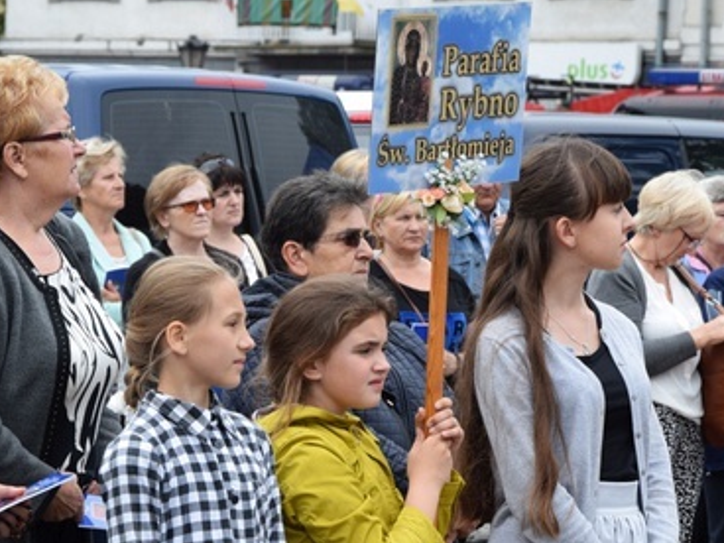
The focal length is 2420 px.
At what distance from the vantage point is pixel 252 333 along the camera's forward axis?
6693mm

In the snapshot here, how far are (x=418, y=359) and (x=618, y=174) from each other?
865 millimetres

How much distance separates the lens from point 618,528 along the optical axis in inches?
232

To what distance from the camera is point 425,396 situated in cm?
603

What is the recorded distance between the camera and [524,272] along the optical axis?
5924 mm

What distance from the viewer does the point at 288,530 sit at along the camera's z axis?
17.5 feet

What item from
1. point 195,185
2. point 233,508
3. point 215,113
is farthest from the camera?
point 215,113

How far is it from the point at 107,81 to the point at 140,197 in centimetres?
58

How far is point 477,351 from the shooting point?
5.95m

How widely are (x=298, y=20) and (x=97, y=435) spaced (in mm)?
32523

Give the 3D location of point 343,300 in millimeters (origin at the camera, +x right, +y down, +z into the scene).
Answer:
(-42, 64, 5414)

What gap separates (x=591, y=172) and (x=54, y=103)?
132 centimetres

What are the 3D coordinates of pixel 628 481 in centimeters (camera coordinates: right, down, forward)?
(66, 52, 600)

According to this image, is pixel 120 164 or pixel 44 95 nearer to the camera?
pixel 44 95

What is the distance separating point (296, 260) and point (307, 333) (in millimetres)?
1702

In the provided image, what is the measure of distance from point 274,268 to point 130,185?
421cm

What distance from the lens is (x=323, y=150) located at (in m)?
12.4

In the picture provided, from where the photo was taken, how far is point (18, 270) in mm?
5641

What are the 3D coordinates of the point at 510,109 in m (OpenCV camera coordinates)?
(0.38, -0.41, 6.20)

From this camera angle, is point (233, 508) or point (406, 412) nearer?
point (233, 508)

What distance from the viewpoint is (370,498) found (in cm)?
538

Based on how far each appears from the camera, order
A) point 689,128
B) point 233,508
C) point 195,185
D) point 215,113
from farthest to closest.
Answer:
point 689,128 > point 215,113 > point 195,185 > point 233,508

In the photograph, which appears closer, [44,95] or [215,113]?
[44,95]
